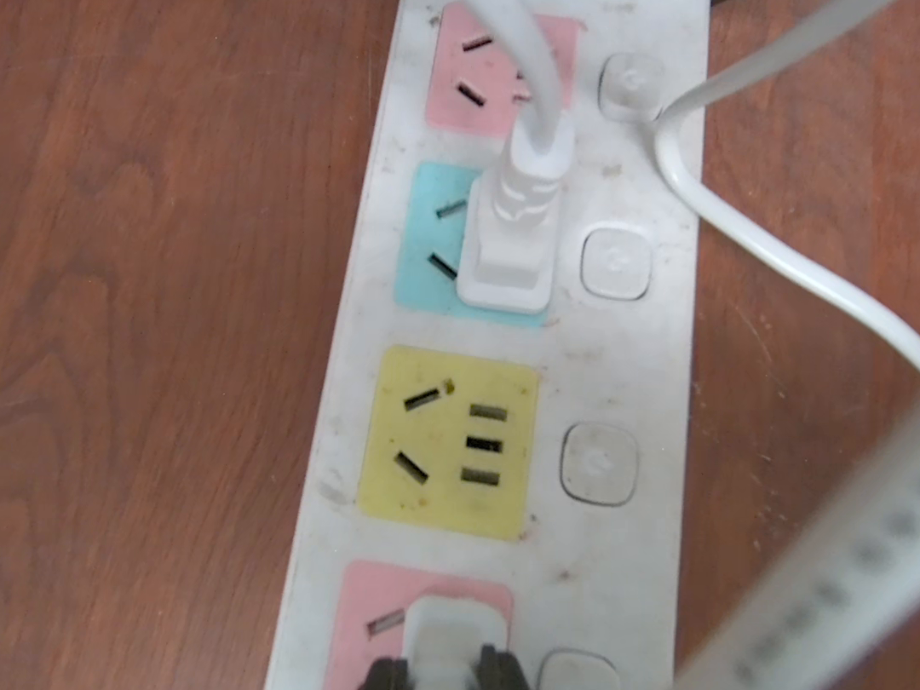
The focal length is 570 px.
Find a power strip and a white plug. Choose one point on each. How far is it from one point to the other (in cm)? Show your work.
Power strip: pixel (494, 479), depth ≈ 11.8 cm
White plug: pixel (511, 234), depth ≈ 11.7 cm
Offset across the image ≈ 4.7 cm
Depth offset = 11.8 − 11.7 = 0.1 cm
Distance = √(offset across the image² + depth offset²) = √(4.7² + 0.1²) = 4.7 cm
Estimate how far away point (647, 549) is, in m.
0.11
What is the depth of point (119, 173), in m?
0.16
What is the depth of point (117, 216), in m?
0.16
